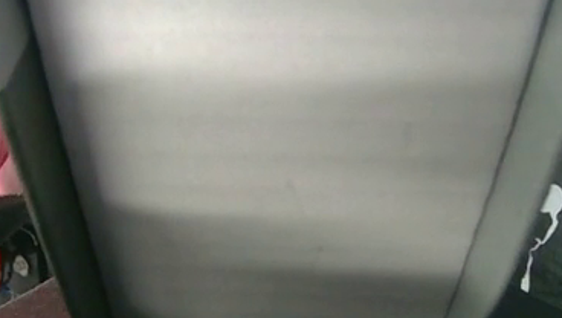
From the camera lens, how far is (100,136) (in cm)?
7.0

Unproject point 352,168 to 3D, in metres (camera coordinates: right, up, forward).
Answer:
(0.008, -0.001, 0.071)

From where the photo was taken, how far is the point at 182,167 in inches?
2.83

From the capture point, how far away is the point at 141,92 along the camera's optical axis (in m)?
0.066

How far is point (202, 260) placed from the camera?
0.266 feet

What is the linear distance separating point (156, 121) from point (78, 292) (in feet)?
0.085

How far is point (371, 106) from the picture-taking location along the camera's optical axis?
6.6cm

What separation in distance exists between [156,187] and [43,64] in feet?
0.060

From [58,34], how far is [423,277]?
50 millimetres

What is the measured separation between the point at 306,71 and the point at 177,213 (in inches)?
0.95

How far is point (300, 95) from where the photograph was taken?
0.065 metres

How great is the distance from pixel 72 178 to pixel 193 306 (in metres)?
0.024

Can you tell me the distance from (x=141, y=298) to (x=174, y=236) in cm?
1.3

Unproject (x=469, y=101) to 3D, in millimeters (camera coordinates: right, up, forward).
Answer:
(19, 6, 65)

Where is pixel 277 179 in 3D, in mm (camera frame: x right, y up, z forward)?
(0, -2, 73)

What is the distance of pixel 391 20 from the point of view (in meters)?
0.060

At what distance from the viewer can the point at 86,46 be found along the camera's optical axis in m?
0.063

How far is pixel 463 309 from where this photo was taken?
8.3cm
